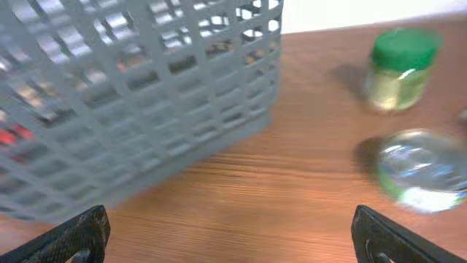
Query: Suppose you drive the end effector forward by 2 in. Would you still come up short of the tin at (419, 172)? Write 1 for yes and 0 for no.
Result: 1
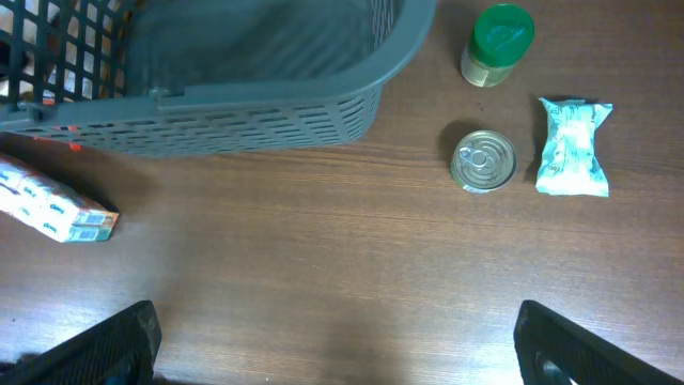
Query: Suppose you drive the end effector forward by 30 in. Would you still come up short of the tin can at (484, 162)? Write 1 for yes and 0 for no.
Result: 0
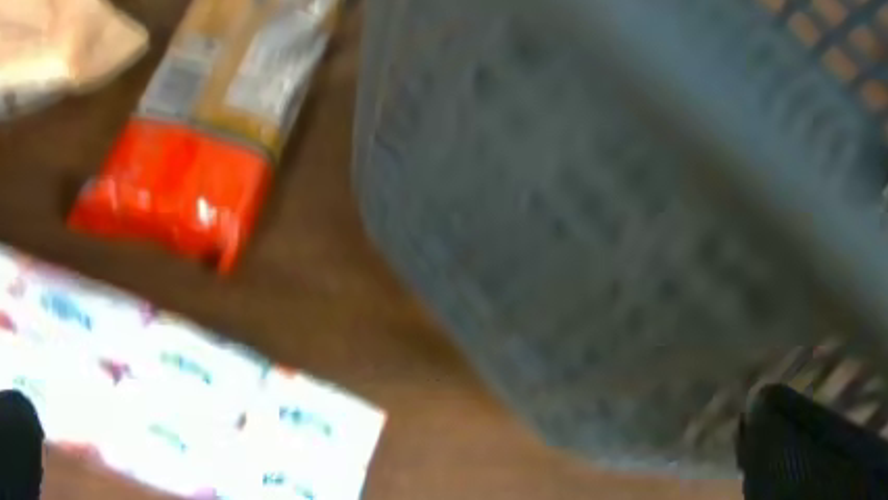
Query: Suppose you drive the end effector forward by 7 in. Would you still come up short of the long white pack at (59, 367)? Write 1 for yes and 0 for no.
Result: 0
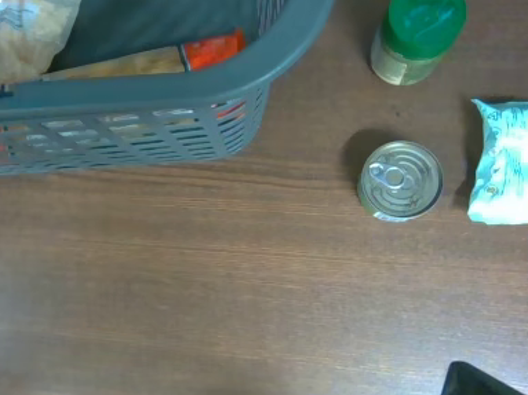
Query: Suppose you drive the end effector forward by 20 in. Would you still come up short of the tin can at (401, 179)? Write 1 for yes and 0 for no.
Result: 0
